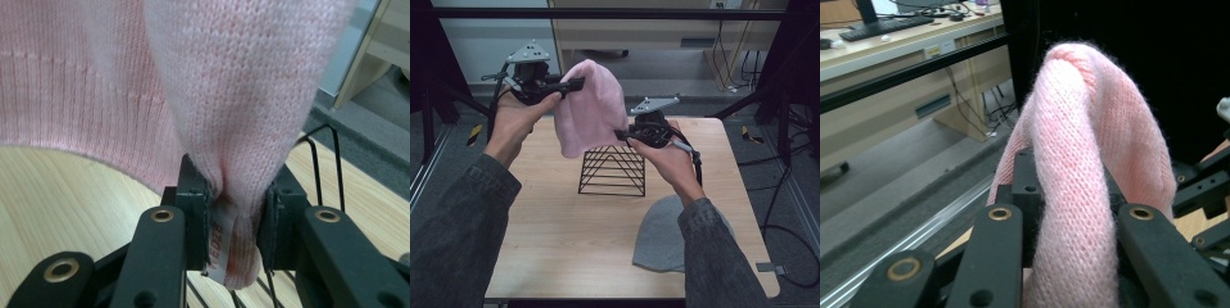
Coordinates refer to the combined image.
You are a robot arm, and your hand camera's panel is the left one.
<question>Which is at less depth: the spot at <357, 177> or the spot at <240, 269>?</question>
<answer>the spot at <240, 269></answer>
<question>does the spot at <191, 113> exceed 0.03 m in distance from the camera</question>
<answer>yes</answer>
<question>How far from the spot at <93, 188> is the fabric near <234, 208> (metres)? Round it.</question>
<answer>0.33 m</answer>
<question>how far away is the spot at <93, 188> from the camera in this shot
Report lengths in metres. Round it.</question>
<answer>0.38 m</answer>
